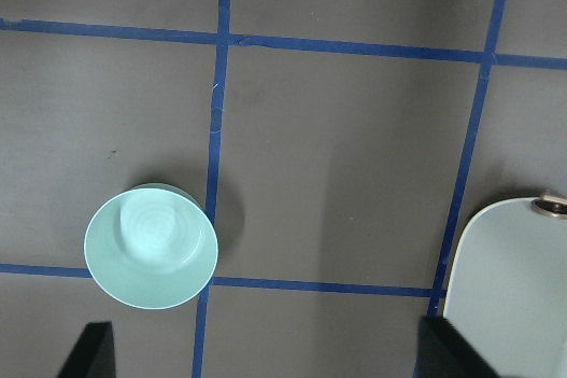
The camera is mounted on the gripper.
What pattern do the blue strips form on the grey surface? A grid of straight lines
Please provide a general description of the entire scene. The photo looks down on a grey surface marked with blue lines that form a grid. A pale mint-green bowl rests on the left, and a white object with a rounded corner and a metallic fitting is partly visible at the right edge. Dark gripper fingers appear along the bottom of the view.
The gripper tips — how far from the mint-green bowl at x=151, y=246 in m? 0.338
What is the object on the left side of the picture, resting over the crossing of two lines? It is a pale mint-green bowl.
